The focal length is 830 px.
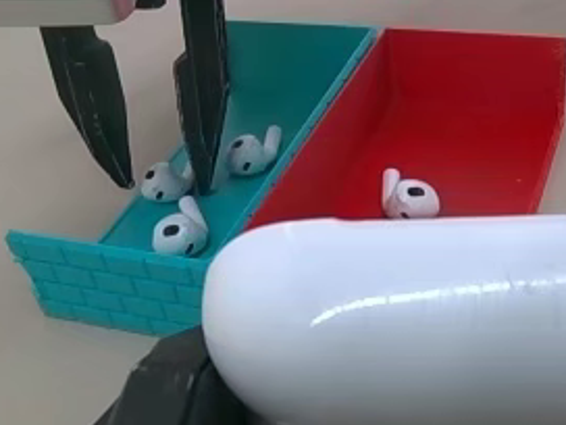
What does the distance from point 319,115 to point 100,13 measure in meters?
0.088

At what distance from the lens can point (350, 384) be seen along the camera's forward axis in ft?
0.239

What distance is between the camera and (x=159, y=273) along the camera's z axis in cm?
23.6

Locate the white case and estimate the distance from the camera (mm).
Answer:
(475, 390), 72 mm

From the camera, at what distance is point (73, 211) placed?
1.036 feet

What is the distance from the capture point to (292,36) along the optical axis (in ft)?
1.129

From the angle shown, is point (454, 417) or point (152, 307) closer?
point (454, 417)

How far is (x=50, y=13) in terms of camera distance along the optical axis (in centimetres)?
21.5

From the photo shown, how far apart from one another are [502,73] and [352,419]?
0.861 feet

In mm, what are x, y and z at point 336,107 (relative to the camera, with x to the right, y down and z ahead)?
(19, -36, 288)

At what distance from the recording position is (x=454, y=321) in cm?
7.2

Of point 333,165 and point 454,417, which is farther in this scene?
point 333,165

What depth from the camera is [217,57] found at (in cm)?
28.1

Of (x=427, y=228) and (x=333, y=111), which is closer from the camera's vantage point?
(x=427, y=228)

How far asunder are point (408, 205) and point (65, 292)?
0.111 metres

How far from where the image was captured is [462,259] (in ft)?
0.246

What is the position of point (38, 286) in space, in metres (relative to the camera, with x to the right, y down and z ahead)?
(-0.076, 0.024, 0.263)

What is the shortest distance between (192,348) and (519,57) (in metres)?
0.255
